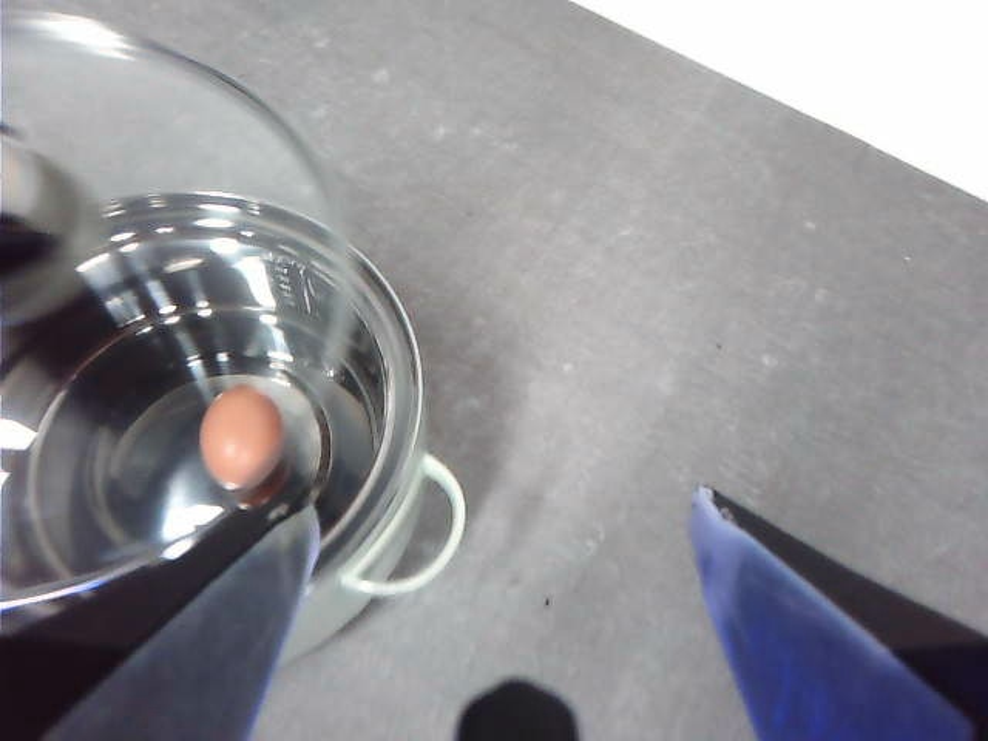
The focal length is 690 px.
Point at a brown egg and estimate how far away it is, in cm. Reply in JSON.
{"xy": [241, 433], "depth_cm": 37.3}
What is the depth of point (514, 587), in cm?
43.8
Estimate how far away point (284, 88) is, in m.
0.596
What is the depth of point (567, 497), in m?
0.468
